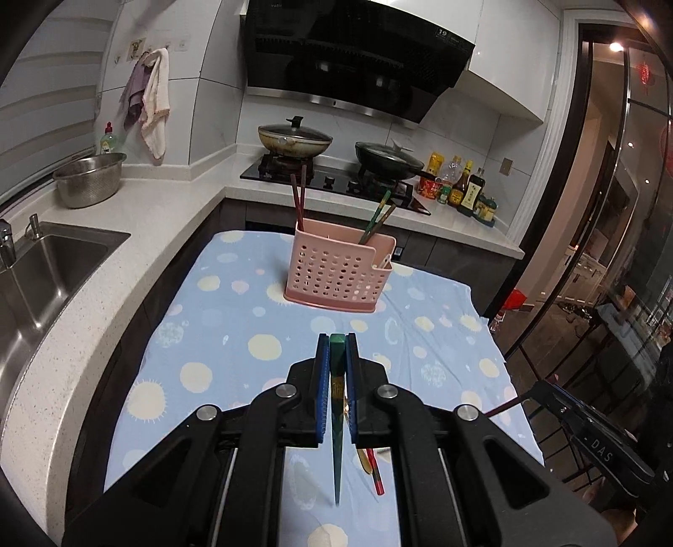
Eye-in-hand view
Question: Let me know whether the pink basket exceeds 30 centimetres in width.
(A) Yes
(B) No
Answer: (B)

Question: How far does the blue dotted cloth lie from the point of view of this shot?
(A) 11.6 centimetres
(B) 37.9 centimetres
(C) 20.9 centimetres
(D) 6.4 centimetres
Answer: (B)

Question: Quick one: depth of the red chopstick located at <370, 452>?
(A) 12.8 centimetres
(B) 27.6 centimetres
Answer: (B)

